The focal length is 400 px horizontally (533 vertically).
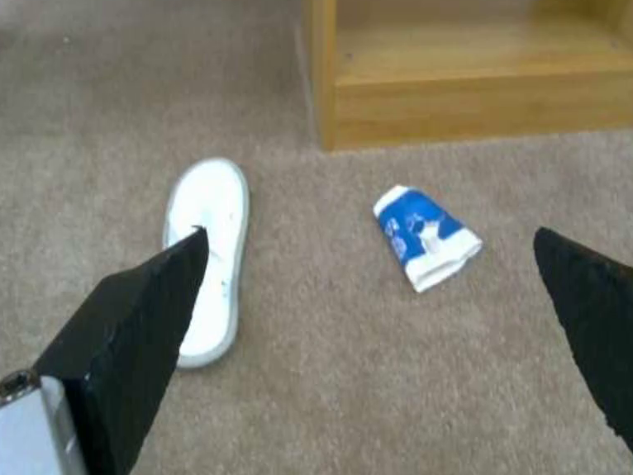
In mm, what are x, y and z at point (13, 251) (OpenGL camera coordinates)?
(-378, -13, -519)

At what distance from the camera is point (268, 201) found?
0.566 meters

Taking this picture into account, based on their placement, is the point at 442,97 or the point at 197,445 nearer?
the point at 197,445

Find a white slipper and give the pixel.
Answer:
(221, 266)

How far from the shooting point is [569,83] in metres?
0.607

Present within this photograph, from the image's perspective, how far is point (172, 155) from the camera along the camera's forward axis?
62.7 cm

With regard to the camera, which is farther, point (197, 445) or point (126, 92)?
point (126, 92)

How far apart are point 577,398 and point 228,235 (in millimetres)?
409

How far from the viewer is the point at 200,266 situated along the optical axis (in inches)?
4.78

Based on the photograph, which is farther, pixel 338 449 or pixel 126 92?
pixel 126 92

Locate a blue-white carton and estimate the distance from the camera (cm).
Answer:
(427, 236), 48.9 cm

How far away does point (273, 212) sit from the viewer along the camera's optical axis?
552 mm

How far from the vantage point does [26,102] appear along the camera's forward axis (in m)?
0.719

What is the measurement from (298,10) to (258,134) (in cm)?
40.0

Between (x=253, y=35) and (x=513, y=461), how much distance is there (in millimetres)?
766

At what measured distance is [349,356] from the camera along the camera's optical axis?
424 millimetres

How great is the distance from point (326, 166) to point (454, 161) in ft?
0.653

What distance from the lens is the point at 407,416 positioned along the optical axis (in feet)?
1.262

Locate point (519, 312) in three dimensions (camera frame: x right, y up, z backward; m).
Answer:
(0.237, -0.066, -0.450)
